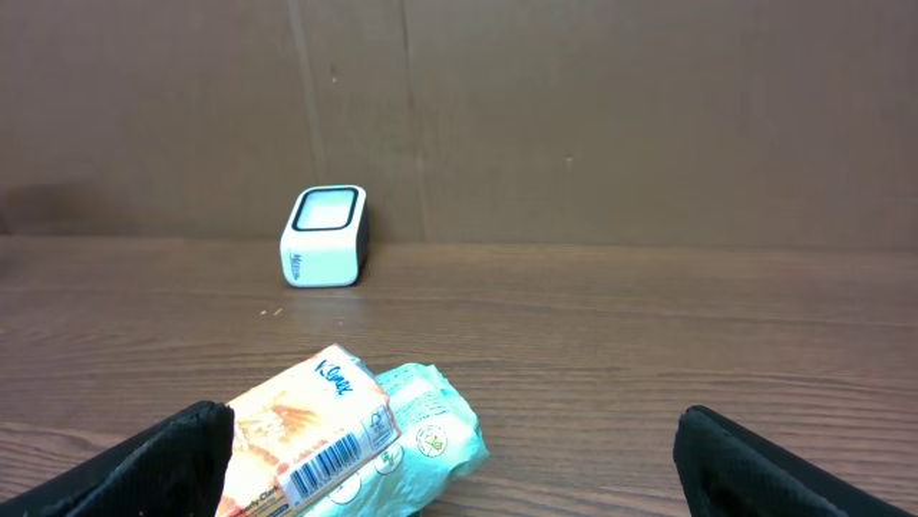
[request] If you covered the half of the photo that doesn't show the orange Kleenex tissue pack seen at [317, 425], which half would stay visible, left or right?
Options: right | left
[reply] left
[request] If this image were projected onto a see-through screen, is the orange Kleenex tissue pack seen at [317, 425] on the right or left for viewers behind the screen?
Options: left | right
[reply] right
